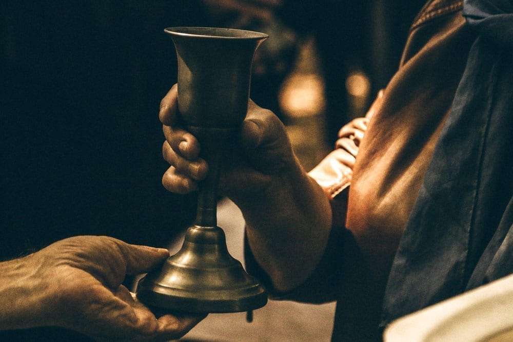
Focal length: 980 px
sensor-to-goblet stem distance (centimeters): 74.6
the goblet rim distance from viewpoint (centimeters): 72.6
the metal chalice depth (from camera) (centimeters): 71.2
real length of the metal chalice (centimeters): 20.8
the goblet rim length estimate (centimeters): 7.7
